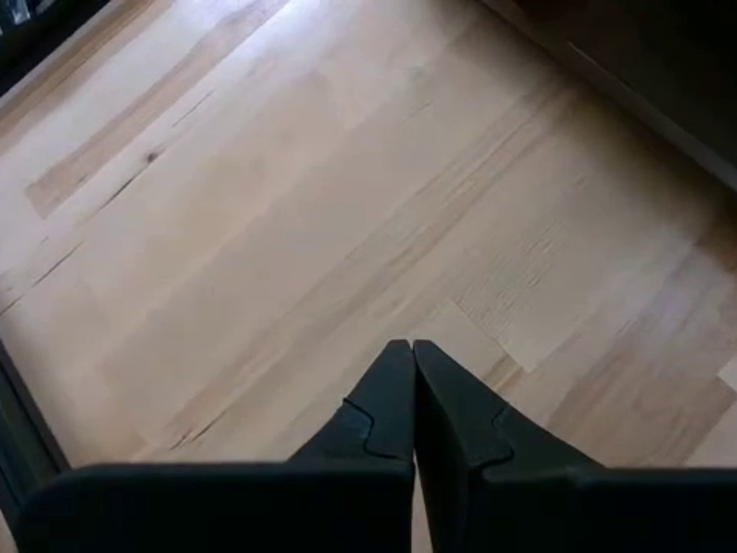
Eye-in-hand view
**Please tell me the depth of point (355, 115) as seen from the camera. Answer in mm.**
240 millimetres.

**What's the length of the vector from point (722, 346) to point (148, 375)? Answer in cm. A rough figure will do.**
23 centimetres.

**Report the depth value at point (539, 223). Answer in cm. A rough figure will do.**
21 centimetres.

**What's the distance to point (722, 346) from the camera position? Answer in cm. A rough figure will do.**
18 centimetres.

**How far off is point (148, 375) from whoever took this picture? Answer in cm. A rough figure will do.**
22 centimetres.

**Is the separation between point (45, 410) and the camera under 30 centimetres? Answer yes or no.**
Yes.

